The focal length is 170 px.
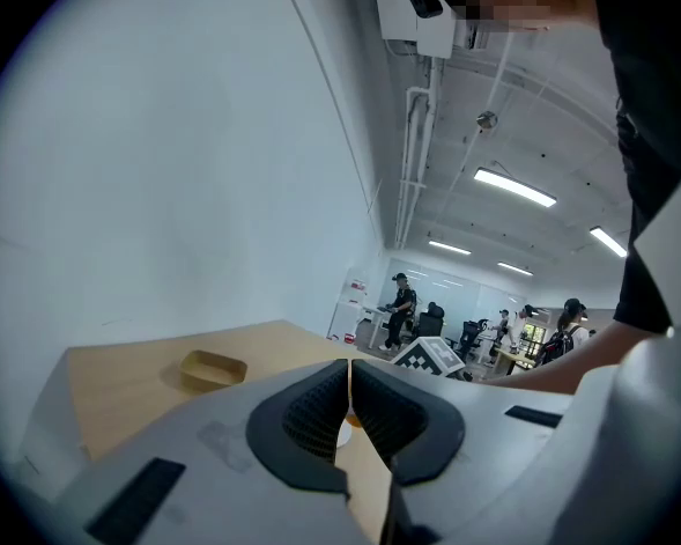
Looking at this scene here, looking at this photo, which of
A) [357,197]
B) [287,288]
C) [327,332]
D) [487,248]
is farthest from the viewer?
[487,248]

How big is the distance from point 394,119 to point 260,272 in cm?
244.8

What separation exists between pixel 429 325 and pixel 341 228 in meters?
1.599

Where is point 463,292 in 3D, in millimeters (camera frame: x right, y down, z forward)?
(3156, 504, 3928)

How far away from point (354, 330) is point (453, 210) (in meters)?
3.664

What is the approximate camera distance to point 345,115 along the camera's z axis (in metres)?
0.951

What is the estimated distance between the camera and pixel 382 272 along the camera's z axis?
14.816 feet

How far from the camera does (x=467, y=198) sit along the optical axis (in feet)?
9.777

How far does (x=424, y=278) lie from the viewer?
422.4cm

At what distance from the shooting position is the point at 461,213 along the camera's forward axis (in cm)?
353.9

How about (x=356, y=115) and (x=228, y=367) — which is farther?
(x=356, y=115)

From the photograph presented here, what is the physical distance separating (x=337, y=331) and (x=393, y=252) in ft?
10.272

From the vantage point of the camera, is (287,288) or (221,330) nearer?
(221,330)

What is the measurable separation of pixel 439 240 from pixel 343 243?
3.673 metres

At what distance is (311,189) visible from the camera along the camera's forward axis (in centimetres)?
93.9

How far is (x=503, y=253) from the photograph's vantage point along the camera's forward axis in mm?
3723

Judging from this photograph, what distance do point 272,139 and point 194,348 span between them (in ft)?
2.616

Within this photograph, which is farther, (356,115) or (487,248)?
(487,248)

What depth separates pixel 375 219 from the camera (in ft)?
8.819

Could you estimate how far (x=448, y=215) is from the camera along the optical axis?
3.895m

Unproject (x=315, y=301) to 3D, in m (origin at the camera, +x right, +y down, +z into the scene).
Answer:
(-0.214, 0.244, 1.449)

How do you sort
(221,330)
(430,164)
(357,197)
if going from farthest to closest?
(430,164) > (357,197) > (221,330)

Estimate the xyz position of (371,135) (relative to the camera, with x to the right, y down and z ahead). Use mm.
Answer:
(310, -1394, 1502)
